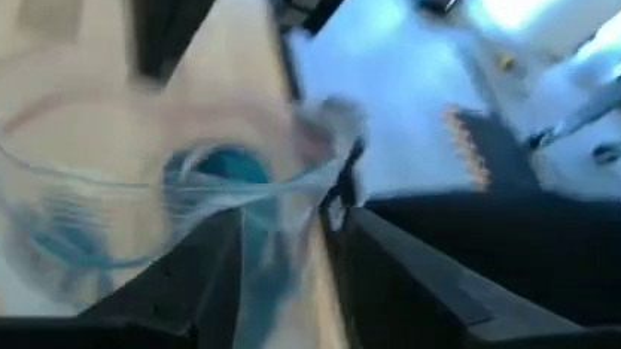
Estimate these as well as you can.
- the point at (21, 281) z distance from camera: 24.2 cm
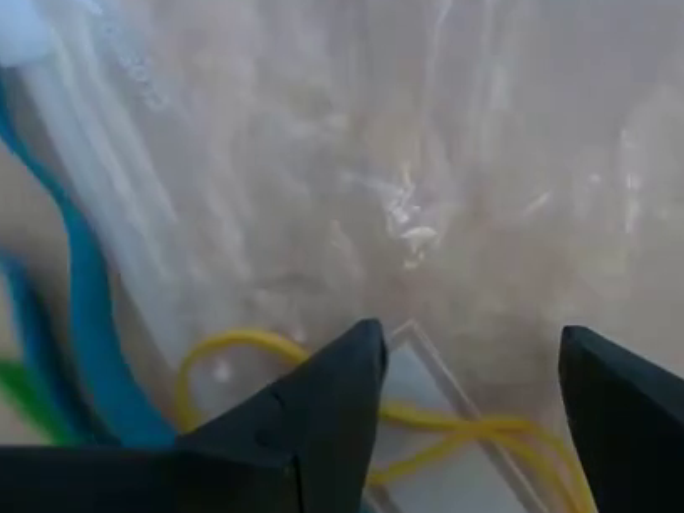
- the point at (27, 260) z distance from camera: 11.3 cm
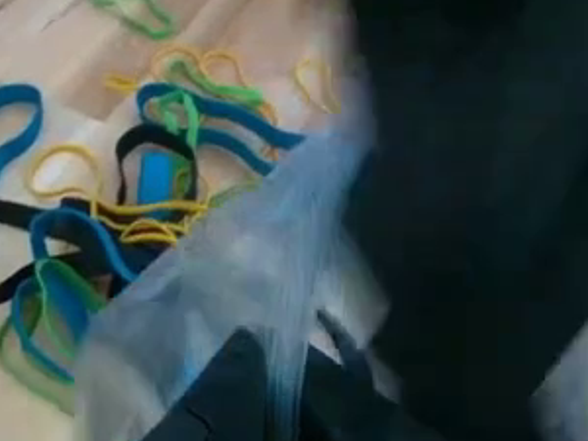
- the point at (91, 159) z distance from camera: 38.0 cm
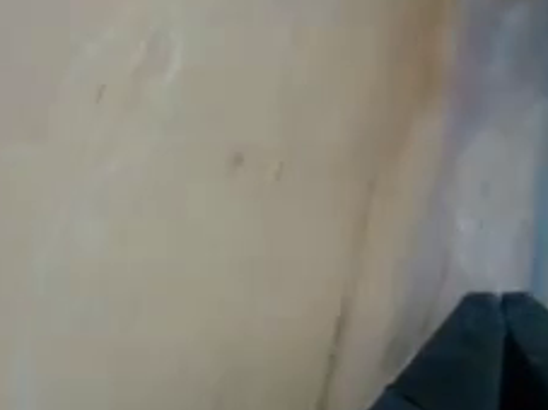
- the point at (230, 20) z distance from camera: 13.6 cm
